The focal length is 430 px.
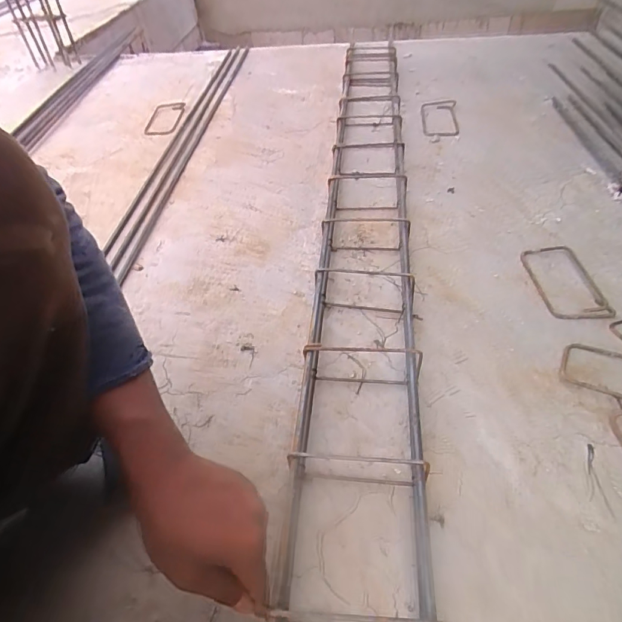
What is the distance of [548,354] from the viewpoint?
1.948 feet

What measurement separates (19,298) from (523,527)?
493mm

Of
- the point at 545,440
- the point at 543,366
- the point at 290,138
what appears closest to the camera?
the point at 545,440

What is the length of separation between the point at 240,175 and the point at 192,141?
0.202 metres

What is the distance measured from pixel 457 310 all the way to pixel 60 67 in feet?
5.478

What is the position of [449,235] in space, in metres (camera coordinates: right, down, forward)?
(0.253, -0.138, 0.796)

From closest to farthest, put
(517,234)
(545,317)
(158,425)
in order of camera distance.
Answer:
(158,425), (545,317), (517,234)

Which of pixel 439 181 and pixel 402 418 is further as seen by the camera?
pixel 439 181

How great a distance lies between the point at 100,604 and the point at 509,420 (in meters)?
0.487

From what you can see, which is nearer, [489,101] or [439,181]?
[439,181]

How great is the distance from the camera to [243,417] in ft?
1.842

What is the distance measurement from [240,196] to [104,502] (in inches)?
24.97

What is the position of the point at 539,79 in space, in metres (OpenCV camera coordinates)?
(0.613, -0.622, 1.167)

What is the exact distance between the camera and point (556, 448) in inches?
19.81

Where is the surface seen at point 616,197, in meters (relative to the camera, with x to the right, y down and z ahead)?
(0.577, -0.214, 0.822)

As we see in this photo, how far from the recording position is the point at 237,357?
2.069 ft

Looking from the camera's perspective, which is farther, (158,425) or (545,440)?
(545,440)

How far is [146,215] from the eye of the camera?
900 millimetres

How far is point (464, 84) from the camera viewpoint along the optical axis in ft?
3.995

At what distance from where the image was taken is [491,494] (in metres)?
0.477

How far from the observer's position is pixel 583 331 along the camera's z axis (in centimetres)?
61.8

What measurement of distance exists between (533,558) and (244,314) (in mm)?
480

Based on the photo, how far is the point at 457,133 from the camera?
1052 mm
